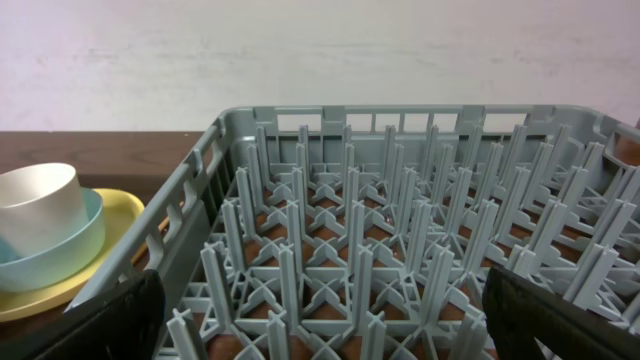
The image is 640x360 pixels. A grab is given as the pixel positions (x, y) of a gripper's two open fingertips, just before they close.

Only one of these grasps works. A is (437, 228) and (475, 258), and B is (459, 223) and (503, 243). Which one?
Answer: B

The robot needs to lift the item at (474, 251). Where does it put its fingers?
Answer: [[466, 235], [500, 231]]

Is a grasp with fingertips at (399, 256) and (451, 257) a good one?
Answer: No

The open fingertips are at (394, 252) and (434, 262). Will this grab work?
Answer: No

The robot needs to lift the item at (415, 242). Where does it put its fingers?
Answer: [[398, 231], [440, 239]]

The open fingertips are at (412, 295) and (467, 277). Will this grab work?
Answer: Yes

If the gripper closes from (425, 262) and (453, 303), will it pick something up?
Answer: Yes

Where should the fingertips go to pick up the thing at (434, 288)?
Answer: [[408, 269], [467, 295]]

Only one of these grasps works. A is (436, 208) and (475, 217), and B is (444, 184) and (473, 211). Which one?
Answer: B

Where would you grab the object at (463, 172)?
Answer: [[440, 194], [477, 202]]

